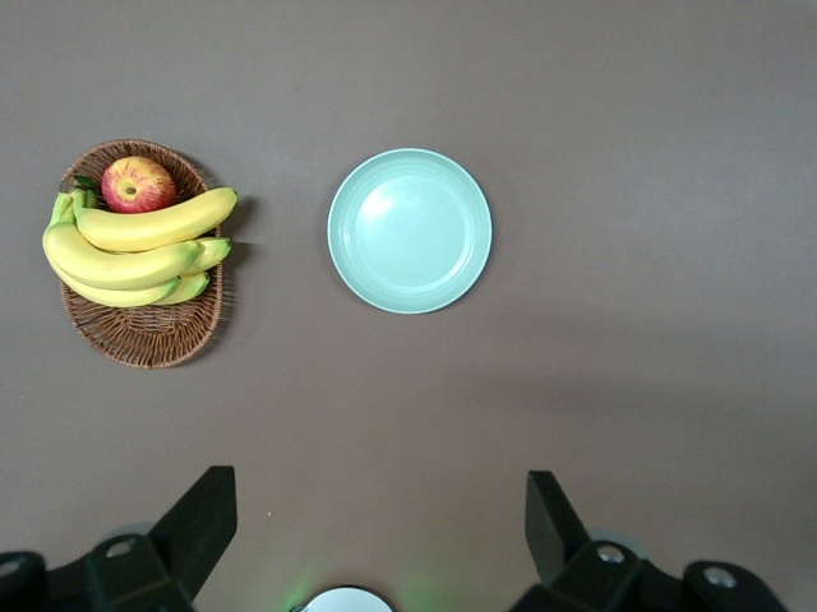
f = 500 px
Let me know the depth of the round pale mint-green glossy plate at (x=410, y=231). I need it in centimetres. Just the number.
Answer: 61.7
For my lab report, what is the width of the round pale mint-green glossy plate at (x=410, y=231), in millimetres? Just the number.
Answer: 199
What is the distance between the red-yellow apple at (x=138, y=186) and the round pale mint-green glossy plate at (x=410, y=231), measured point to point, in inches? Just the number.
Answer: 12.3
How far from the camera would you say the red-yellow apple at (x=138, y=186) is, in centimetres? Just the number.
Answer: 54.9
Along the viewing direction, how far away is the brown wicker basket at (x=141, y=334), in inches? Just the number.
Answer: 25.2
